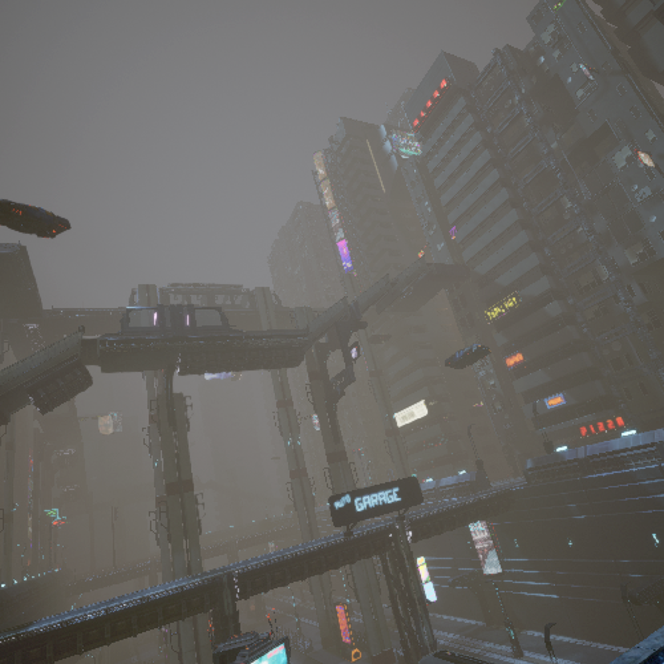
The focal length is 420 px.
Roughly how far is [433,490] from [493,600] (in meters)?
11.8

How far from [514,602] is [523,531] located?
7.22m

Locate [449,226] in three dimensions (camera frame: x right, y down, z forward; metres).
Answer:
(17.13, -15.30, 62.51)

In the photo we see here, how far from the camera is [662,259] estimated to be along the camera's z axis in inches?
1565

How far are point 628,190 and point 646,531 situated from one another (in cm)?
3088

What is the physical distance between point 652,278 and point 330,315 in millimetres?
32706

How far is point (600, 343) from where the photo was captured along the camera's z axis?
4223cm

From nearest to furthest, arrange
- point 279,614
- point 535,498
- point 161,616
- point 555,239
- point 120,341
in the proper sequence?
point 161,616, point 120,341, point 535,498, point 555,239, point 279,614

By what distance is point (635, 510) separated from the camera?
30.0 metres

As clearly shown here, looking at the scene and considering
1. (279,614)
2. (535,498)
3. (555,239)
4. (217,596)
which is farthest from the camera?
(279,614)

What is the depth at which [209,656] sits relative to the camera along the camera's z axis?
32.1m

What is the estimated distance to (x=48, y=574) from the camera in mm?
57901

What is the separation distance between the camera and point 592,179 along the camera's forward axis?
147 ft

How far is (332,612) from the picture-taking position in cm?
4461

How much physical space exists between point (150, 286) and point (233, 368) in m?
22.6

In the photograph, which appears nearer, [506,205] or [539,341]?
[539,341]

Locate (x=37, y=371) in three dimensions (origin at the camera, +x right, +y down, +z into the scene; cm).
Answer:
(-2146, 289, 3075)

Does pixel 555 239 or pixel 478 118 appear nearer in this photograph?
pixel 555 239

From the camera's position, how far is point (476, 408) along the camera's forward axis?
68693mm

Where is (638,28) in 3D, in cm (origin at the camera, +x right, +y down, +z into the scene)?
(2990, -2957, 4265)

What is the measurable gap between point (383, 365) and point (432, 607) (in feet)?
124

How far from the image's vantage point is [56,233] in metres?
26.1

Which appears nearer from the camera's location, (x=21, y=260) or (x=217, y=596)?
(x=217, y=596)
